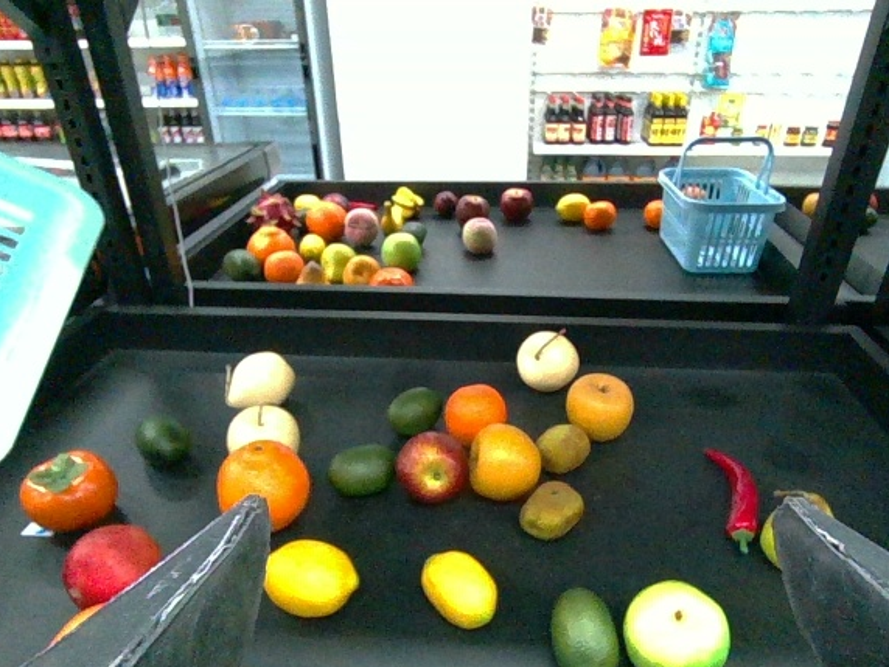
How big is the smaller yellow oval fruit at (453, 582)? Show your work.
Actual span: about 8.4 cm
Edge pixels: (431, 556), (490, 623)
Span in the image = sqrt((490 - 431)^2 + (623 - 556)^2) = 89 px
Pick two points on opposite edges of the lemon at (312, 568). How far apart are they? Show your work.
Actual span: about 6.9 cm
Edge pixels: (312, 540), (312, 618)
Span in the image = 618 - 540 = 78 px
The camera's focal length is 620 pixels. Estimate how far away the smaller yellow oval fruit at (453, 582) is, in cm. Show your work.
Depth = focal length * actual span / span in the image = 620 * 8.4 / 89 = 58.5 cm
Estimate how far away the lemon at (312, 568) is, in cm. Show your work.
Depth = focal length * actual span / span in the image = 620 * 6.9 / 78 = 54.8 cm
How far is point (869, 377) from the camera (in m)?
0.848
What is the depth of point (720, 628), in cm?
49.5
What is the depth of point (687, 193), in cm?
142.7
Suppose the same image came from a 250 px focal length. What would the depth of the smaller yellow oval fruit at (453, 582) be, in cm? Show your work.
Depth = focal length * actual span / span in the image = 250 * 8.4 / 89 = 23.6 cm
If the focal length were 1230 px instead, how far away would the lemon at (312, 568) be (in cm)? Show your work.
Depth = focal length * actual span / span in the image = 1230 * 6.9 / 78 = 108.8 cm
